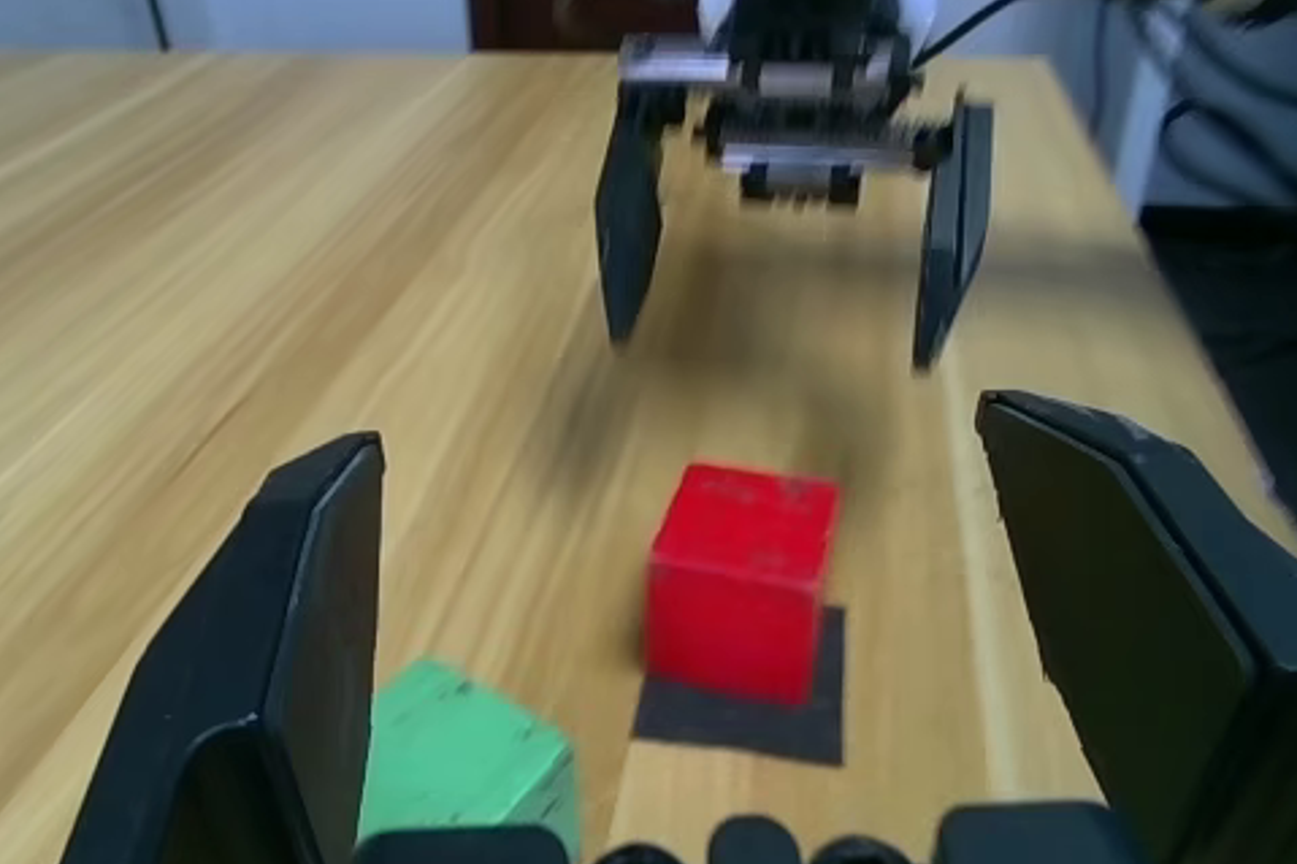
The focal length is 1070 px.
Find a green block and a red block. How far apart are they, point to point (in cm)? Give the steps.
Green block: at (458, 754), depth: about 20.0 cm
Red block: at (743, 543), depth: about 24.8 cm
Offset across the image: about 7.0 cm
Depth offset = 24.8 - 20.0 = 4.8 cm
Distance = sqrt(offset across the image^2 + depth offset^2) = sqrt(7.0^2 + 4.8^2) = 8.5 cm
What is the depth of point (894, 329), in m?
0.409
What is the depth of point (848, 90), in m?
0.282
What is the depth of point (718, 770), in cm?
24.3
